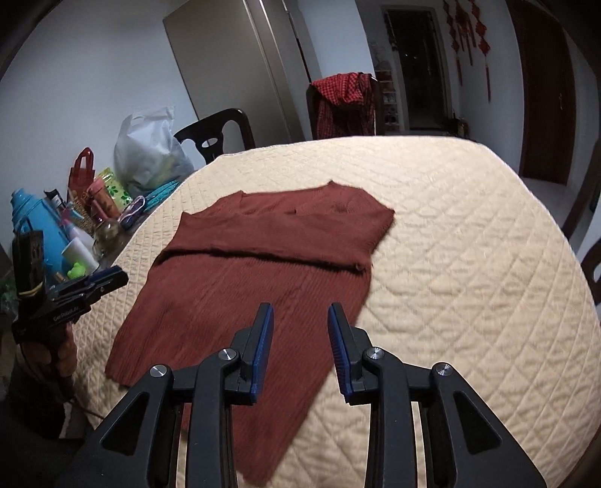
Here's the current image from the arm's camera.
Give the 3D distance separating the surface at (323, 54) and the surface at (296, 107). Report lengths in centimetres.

Close to 94.0cm.

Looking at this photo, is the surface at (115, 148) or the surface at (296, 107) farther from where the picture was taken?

Farther: the surface at (296, 107)

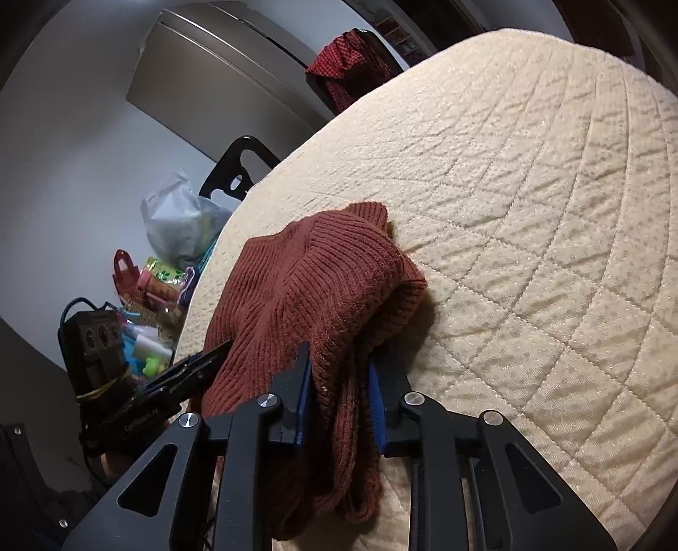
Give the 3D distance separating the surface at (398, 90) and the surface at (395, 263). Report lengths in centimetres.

Close to 40.2cm.

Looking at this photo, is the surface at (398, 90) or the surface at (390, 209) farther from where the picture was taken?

Farther: the surface at (398, 90)

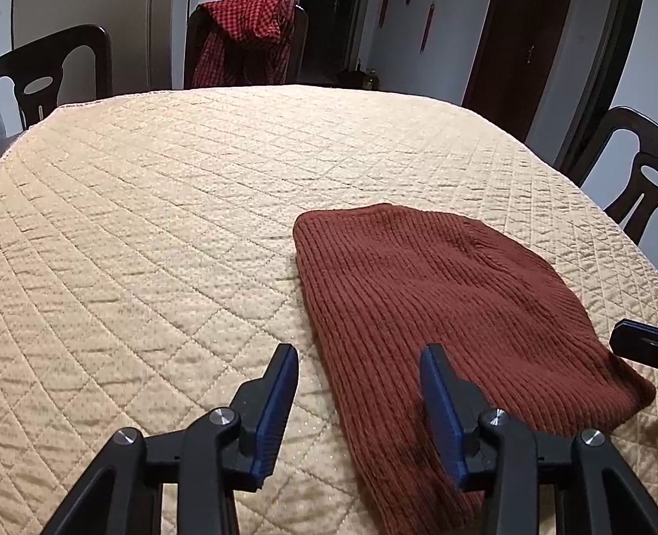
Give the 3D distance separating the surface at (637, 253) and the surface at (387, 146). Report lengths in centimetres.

Close to 38.5cm.

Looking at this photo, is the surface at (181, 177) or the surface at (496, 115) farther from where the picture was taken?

Farther: the surface at (496, 115)

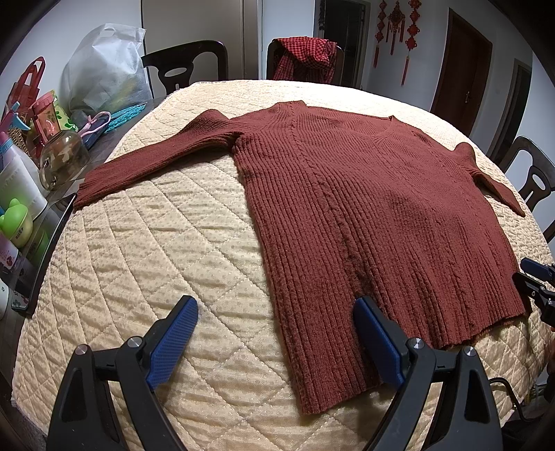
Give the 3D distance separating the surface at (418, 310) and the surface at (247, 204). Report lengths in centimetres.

Close to 14.3cm.

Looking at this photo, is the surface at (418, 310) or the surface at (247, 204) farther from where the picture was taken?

Farther: the surface at (247, 204)

